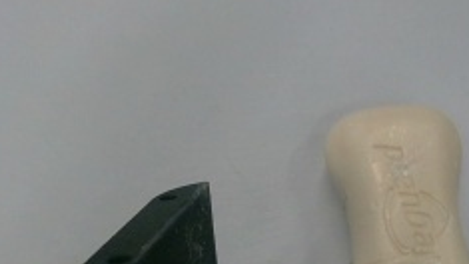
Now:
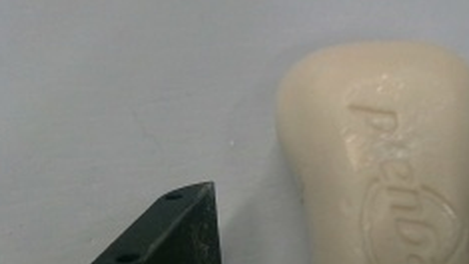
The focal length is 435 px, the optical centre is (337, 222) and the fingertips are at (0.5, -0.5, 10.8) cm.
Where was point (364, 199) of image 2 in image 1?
[385, 200]
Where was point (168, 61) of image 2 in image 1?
[248, 123]
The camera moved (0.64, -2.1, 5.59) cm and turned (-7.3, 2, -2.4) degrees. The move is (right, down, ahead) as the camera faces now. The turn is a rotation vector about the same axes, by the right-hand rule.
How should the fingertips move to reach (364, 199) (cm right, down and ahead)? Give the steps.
In image 1: (385, 200)
Lens distortion: small
Without the rotation = (385, 200) rotated by (7.3, -2, 2.4) degrees = (372, 146)
Parallax in y = 146 - 199 = -53 px
Pixels from centre = 146 - 222 = -76 px
Depth = (focal length × move down - pixels from centre × move ahead) / parallax = (435 × (-2.1) - (-76) × 5.59) / (-53) = (-913.5 - (-424.84)) / (-53) = -488.66 / (-53) = 9.2 cm
Right of the camera = (x - centre x) × depth / focal length = (364 - 337) × 9.2 / 435 = 0.6 cm
Down from the camera = (y - centre y) × depth / focal length = (199 - 222) × 9.2 / 435 = -0.5 cm
Offset = (right, down, depth) - fingertips = (0.6, -0.5, 9.2) - (0.5, -0.5, 10.8) = (0.1, 0.0, -1.6) cm
Is that point where the fingertips would close? yes
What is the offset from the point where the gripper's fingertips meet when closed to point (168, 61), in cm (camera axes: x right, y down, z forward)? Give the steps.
In image 1: (248, 123)
Lens distortion: small
Without the rotation = (248, 123) rotated by (7.3, -2, 2.4) degrees = (234, 57)
Parallax in x = 234 - 168 = 66 px
Pixels from centre = 234 - 337 = -103 px
Depth = (focal length × move right - pixels from centre × move ahead) / parallax = (435 × 0.64 - (-103) × 5.59) / 66 = (278.4 - (-575.77)) / 66 = 854.17 / 66 = 12.9 cm
Right of the camera = (x - centre x) × depth / focal length = (168 - 337) × 12.9 / 435 = -5.0 cm
Down from the camera = (y - centre y) × depth / focal length = (61 - 222) × 12.9 / 435 = -4.8 cm
Offset = (right, down, depth) - fingertips = (-5.0, -4.8, 12.9) - (0.5, -0.5, 10.8) = (-5.5, -4.3, 2.1) cm
Is that point where the fingertips would close? no
